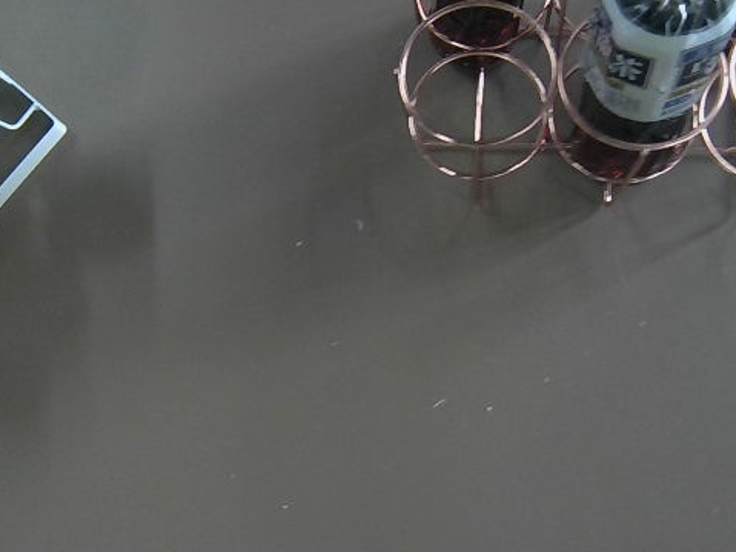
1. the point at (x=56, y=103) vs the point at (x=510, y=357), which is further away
the point at (x=56, y=103)
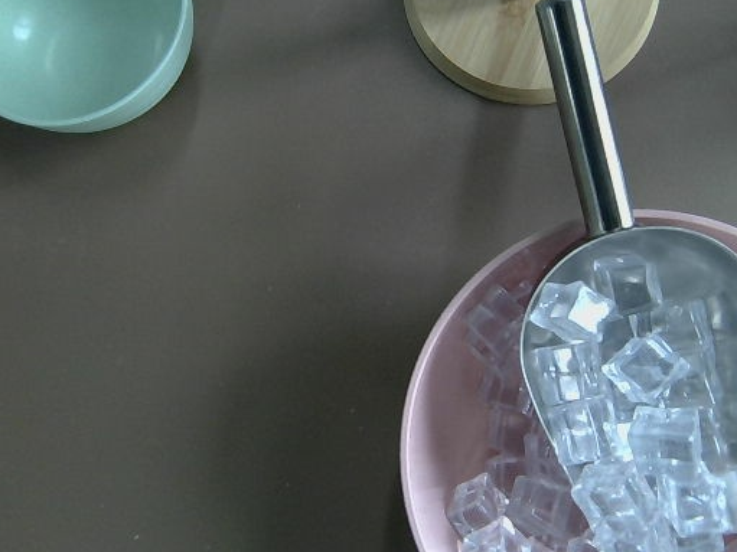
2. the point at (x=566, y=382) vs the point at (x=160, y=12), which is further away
the point at (x=160, y=12)
